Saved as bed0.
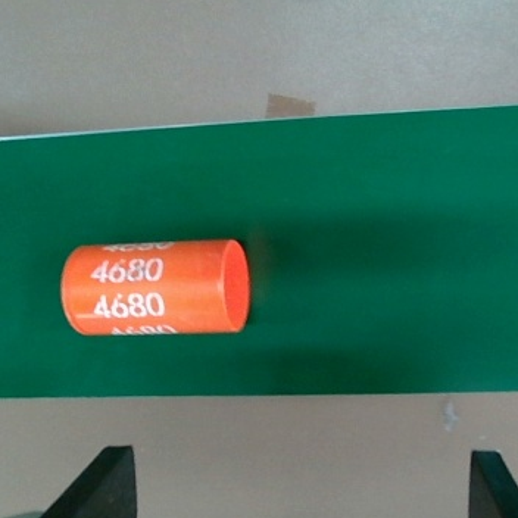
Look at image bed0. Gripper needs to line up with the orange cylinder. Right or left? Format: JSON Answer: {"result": "left"}
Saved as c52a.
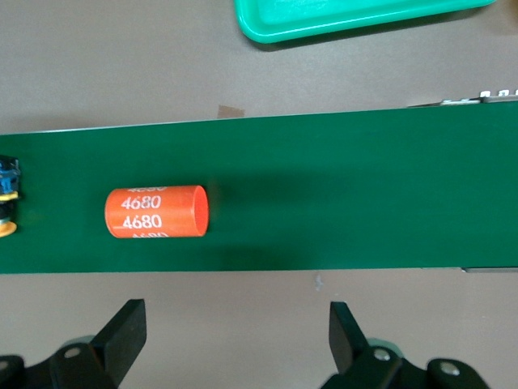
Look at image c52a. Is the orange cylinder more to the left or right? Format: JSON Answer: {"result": "left"}
